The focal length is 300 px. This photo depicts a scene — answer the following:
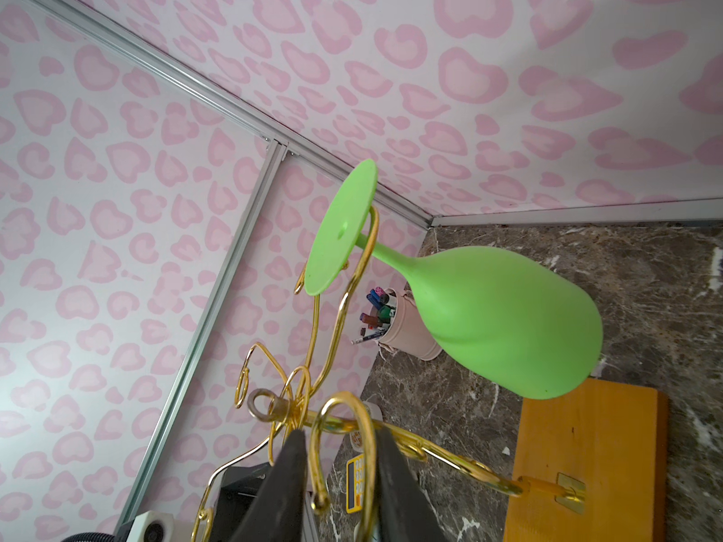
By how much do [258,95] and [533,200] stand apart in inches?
19.83

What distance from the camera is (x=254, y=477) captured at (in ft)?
1.027

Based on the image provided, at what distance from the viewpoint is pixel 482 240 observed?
574 millimetres

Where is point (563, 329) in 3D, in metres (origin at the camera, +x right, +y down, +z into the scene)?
(0.120, 0.032, 0.192)

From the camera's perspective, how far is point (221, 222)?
633mm

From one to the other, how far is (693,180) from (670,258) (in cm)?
7.3

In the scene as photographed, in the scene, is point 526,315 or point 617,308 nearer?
point 526,315

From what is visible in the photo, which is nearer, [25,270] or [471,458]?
[471,458]

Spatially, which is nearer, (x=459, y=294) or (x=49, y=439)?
(x=459, y=294)

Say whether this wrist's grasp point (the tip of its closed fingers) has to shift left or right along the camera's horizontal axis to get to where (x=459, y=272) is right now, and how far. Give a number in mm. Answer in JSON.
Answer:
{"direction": "right", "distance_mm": 66}

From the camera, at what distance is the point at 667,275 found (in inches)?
13.05

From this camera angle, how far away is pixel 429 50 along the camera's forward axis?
0.311 m

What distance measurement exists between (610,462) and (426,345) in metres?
0.278

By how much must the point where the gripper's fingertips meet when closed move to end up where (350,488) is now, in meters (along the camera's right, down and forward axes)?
(-0.017, 0.356, 0.515)

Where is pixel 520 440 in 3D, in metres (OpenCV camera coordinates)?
(0.183, 0.184, 0.368)

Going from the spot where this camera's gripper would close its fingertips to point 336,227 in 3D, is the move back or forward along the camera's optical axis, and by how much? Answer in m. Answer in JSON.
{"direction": "forward", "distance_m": 0.077}

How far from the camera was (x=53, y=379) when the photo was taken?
0.556 metres

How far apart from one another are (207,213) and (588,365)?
0.653 metres

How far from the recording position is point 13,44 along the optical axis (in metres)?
0.473

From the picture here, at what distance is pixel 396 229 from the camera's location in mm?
781

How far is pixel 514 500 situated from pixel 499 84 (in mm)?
413

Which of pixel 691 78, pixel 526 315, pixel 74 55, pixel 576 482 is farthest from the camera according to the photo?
pixel 74 55

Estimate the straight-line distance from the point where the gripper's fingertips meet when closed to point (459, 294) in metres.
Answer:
0.121

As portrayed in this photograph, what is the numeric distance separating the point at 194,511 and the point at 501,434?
0.733 meters

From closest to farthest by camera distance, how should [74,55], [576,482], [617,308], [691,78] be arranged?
[691,78]
[576,482]
[617,308]
[74,55]

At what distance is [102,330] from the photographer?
1.893 ft

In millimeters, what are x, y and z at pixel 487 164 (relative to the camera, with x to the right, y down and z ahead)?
(179, -144, 456)
